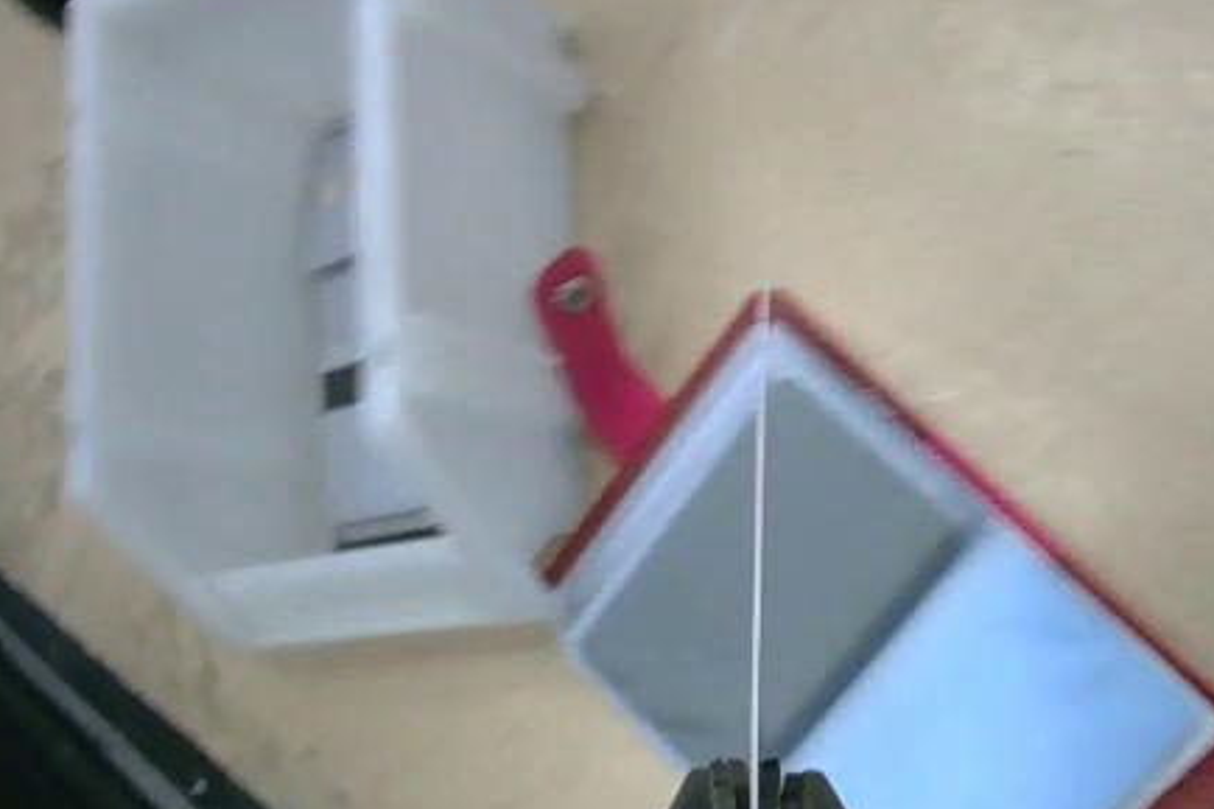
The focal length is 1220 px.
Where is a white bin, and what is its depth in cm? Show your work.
Location: (300, 20)
Edge pixels: (68, 239), (569, 239)
Size in pixels = 569 - 68 = 501 px
Real size ≈ 13.3 cm
Depth = focal length * real size / size in pixels = 1220 * 13.3 / 501 = 32.4 cm
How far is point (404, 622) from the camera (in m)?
0.311
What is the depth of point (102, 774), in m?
0.421
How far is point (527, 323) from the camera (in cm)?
30.1
